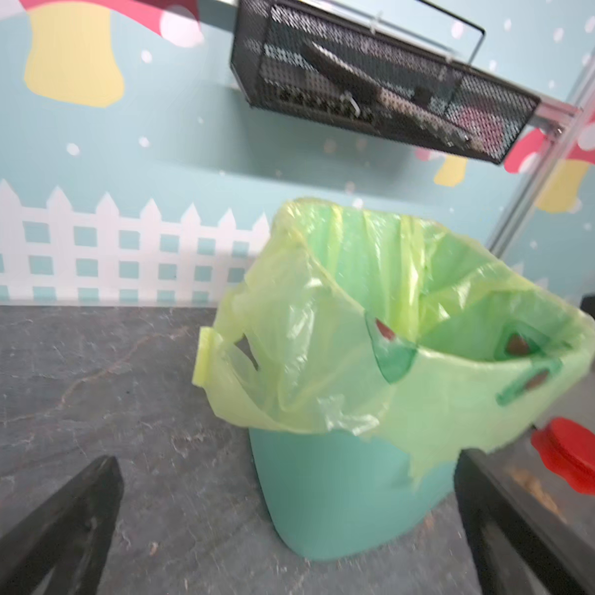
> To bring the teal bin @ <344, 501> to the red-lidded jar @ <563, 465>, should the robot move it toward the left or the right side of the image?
right
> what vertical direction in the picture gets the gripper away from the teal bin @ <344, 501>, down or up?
up
